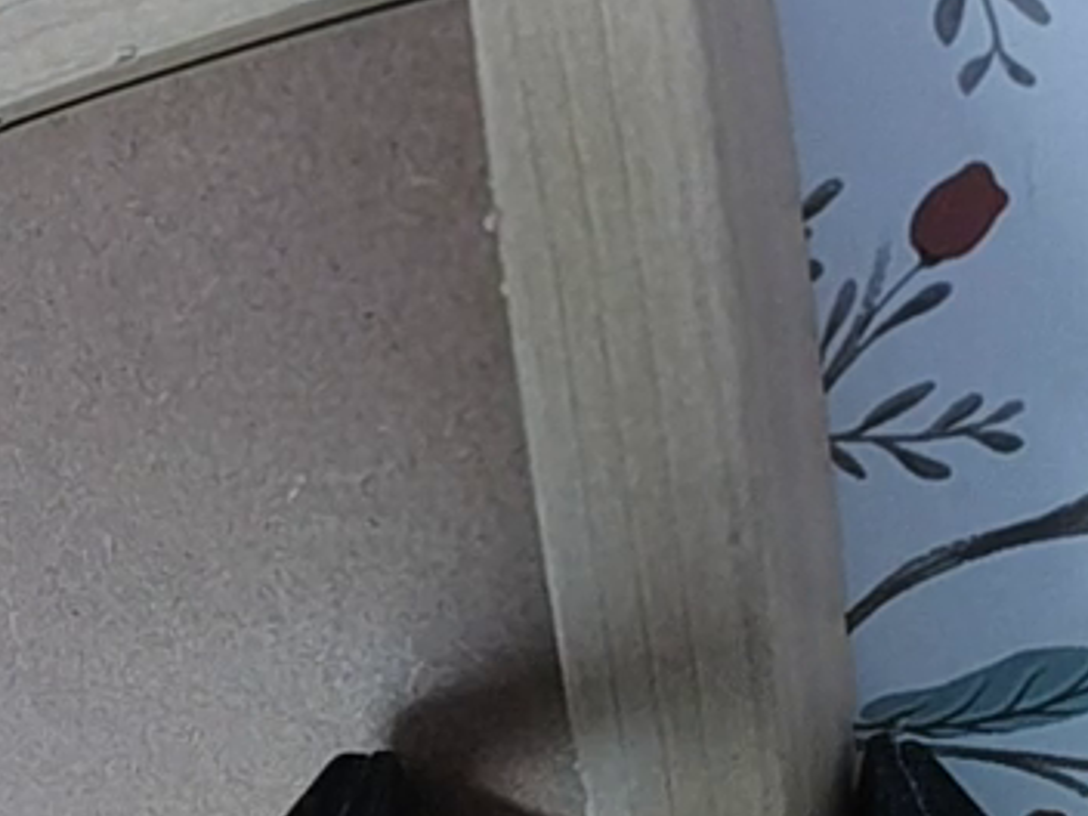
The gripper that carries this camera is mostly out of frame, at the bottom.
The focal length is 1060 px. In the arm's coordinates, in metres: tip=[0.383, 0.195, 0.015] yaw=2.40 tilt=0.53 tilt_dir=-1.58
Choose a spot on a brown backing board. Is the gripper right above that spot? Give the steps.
Brown backing board: at (103, 505)
Going straight down, the gripper lands at: (629, 801)
Offset right in the picture: about -0.061 m
Offset up in the picture: about 0.025 m
Picture right, in the arm's axes = (cos(yaw), sin(yaw)) = (cos(2.40), sin(2.40)) = (-0.737, 0.675)
Picture up, in the arm's axes = (-sin(yaw), cos(yaw)) = (-0.675, -0.737)
Move = offset right * picture right + offset up * picture up = -0.061 * (-0.737, 0.675) + 0.025 * (-0.675, -0.737) = (0.028, -0.060) m
Goal = tip + move = (0.383, 0.195) + (0.028, -0.060) = (0.411, 0.135) m
Length of the move = sqrt(0.028^2 + (-0.060)^2) = 0.066 m
Lined up (within 0.02 m)? 0.066 >= 0.02, so no
